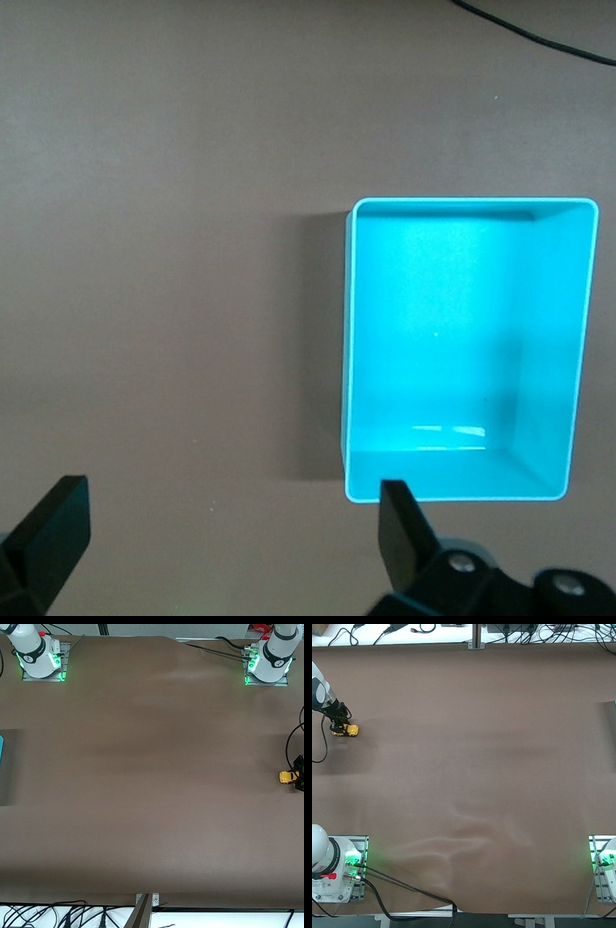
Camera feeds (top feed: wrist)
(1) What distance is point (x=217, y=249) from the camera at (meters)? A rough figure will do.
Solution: 0.58 meters.
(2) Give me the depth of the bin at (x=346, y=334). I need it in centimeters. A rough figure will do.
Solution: 57 centimeters.
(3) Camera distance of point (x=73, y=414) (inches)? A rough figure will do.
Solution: 24 inches.
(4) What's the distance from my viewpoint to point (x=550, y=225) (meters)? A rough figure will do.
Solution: 0.58 meters.
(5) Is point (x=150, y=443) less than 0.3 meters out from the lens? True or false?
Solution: False.
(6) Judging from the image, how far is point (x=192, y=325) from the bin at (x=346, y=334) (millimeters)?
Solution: 186 millimeters.
